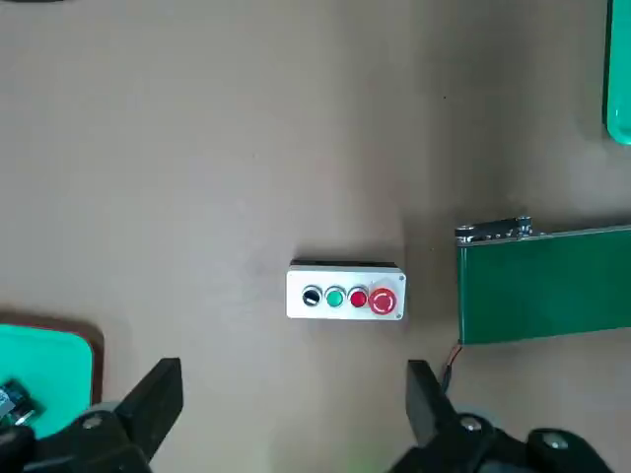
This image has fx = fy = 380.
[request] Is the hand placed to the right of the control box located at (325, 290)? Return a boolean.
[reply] False
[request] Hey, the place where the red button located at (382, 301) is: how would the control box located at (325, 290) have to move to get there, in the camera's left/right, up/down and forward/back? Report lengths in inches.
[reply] right: 3.0, down: 0.5, back: 0.6
